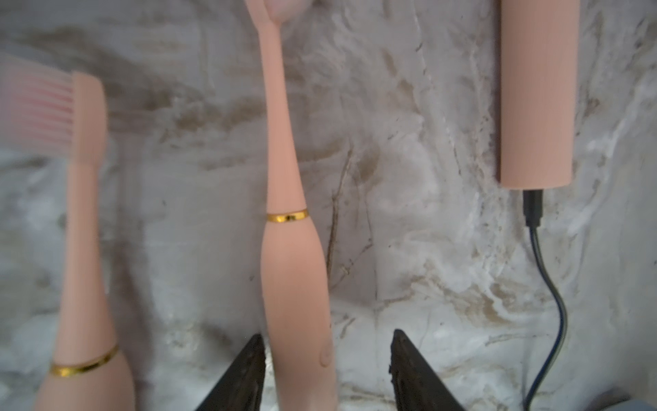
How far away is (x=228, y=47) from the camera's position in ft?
0.252

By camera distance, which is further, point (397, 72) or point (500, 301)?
point (500, 301)

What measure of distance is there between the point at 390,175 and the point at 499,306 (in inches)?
3.97

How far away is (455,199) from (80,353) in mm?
147

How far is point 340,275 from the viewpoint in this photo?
10.1 cm

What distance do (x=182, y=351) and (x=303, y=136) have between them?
89 millimetres

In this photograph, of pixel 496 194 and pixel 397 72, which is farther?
pixel 496 194

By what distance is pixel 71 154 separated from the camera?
0.192 ft

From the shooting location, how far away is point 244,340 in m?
0.093

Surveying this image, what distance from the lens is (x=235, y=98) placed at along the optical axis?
0.262 ft

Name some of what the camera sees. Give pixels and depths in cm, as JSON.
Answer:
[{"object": "charging lead", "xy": [532, 209], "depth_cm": 10.8}]

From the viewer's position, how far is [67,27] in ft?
0.215

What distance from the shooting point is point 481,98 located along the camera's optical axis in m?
0.108

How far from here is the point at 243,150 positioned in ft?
0.272

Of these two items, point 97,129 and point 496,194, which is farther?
point 496,194

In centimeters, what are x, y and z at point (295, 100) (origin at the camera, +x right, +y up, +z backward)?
(-1.1, 3.9, -8.5)

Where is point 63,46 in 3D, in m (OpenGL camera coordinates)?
(-0.074, 0.045, -0.066)

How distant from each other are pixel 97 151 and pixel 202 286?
0.050 m
